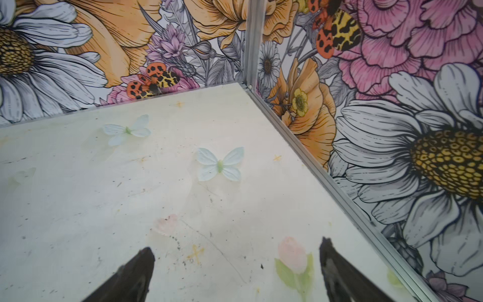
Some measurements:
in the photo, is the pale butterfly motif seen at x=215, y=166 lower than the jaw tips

No.

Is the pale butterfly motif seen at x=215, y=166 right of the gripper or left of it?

Left.

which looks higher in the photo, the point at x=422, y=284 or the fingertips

The fingertips.

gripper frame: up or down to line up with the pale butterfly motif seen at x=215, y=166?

Down.

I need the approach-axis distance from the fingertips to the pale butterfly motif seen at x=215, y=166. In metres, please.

0.235 m.

